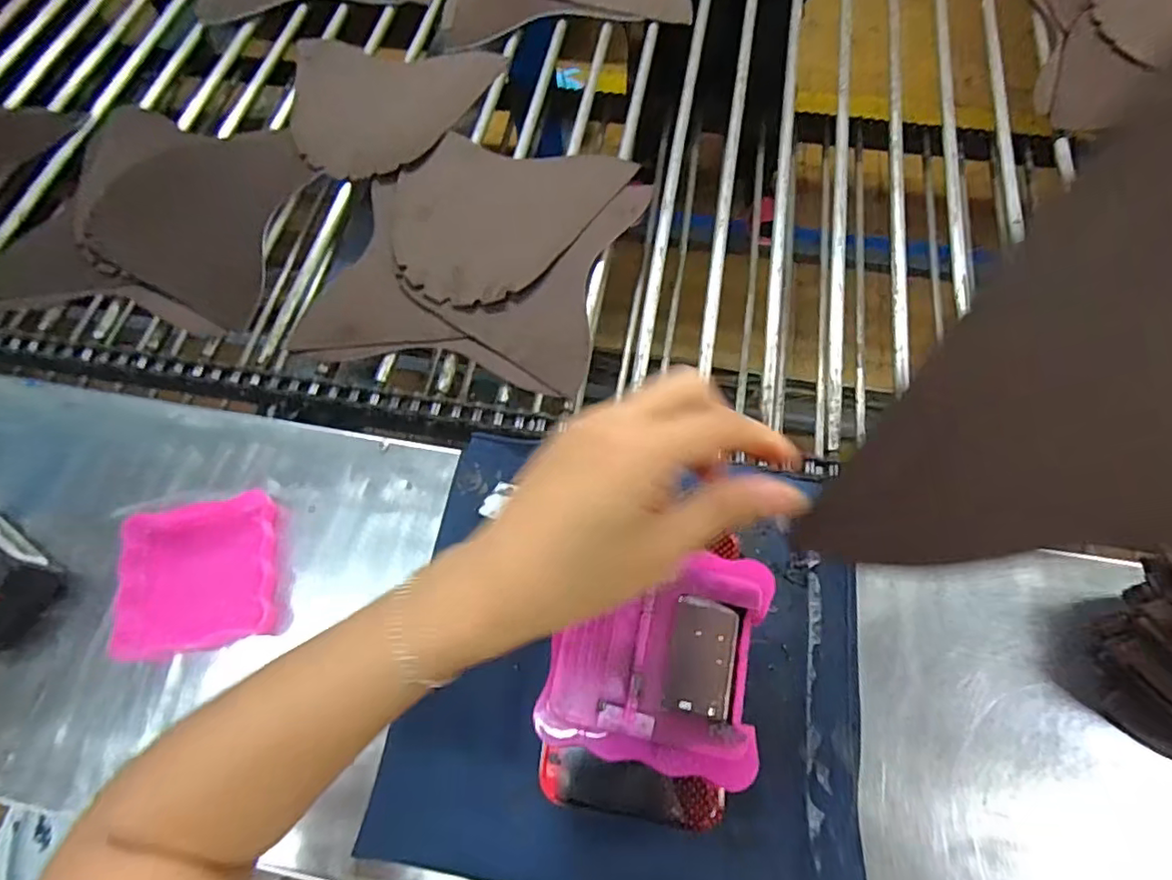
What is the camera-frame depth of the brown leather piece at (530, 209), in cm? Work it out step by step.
Edges: (392, 187), (627, 187)
Real size parallel to the image plane ≈ 24.2 cm
Size in pixels = 627 − 392 = 235 px
Focal length ≈ 590 px
Depth = focal length × real size / size in pixels = 590 × 24.2 / 235 = 60.8 cm
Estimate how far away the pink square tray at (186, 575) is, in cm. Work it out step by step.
Edges: (116, 575), (285, 575)
Real size parallel to the image plane ≈ 12.6 cm
Size in pixels = 285 − 116 = 169 px
Depth = focal length × real size / size in pixels = 590 × 12.6 / 169 = 44.0 cm
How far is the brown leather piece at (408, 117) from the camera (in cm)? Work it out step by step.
Edges: (296, 56), (504, 70)
Real size parallel to the image plane ≈ 23.9 cm
Size in pixels = √((504 − 296)² + (70 − 56)²) = 208 px
Depth = focal length × real size / size in pixels = 590 × 23.9 / 208 = 67.8 cm
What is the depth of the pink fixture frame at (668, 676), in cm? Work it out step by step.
Edges: (706, 551), (706, 782)
Real size parallel to the image plane ≈ 11.7 cm
Size in pixels = 782 − 551 = 231 px
Depth = focal length × real size / size in pixels = 590 × 11.7 / 231 = 29.9 cm
